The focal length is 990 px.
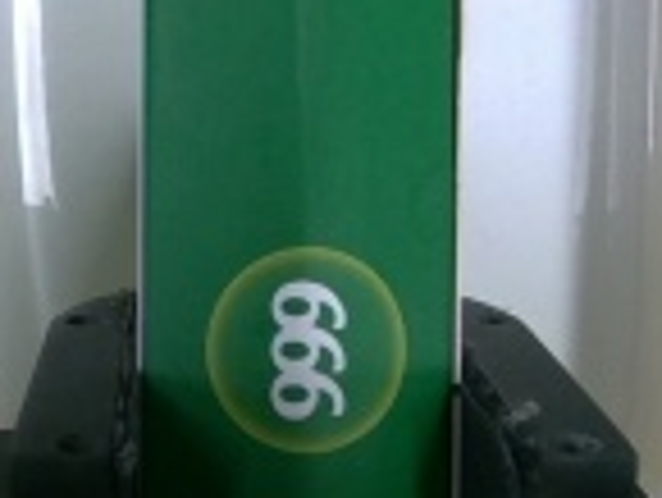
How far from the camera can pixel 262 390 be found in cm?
8.6

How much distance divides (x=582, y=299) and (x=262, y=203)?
163mm

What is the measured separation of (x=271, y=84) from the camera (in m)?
0.088

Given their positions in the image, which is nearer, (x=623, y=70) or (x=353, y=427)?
(x=353, y=427)

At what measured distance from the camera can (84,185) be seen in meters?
0.220

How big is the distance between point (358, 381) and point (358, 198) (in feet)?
0.052

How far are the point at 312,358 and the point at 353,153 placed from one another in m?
0.018

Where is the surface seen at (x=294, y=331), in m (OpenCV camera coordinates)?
(-0.003, 0.007, 0.087)

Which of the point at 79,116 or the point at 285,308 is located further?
the point at 79,116

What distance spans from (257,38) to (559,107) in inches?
6.25

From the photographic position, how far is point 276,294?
0.285ft

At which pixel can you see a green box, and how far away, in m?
(294,121), 0.088 m

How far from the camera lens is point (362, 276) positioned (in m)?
0.088

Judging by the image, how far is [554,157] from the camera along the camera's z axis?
0.774ft

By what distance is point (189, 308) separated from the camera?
0.286 ft

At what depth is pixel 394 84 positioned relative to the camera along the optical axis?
90 millimetres

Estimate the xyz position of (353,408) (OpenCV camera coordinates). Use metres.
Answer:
(0.002, 0.014, 0.087)
